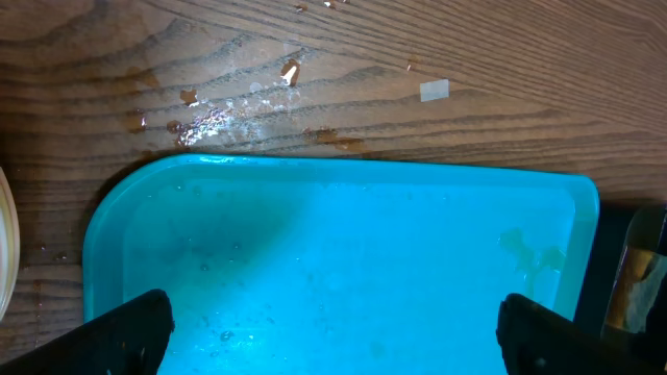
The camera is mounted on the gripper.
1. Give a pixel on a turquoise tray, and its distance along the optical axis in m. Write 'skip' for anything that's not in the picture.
column 344, row 239, 0.222 m
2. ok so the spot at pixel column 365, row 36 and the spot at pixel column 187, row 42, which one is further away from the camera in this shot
The spot at pixel column 365, row 36.
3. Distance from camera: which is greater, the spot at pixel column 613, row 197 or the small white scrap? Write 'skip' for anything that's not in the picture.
The spot at pixel column 613, row 197.
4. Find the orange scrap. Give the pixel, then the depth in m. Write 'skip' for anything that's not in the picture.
skip
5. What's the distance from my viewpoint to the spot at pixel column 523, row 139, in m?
0.284 m.
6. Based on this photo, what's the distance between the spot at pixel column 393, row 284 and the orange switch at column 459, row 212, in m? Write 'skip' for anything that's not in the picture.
skip
